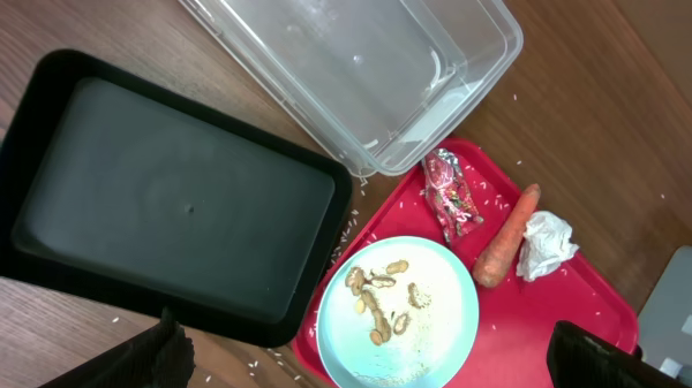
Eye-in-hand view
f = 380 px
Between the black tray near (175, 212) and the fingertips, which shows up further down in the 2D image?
In the 2D image, the fingertips appear further down.
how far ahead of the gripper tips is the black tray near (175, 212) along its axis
24.1 cm or so.
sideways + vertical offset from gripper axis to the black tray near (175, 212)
Shift 18.2 cm left and 8.5 cm down.
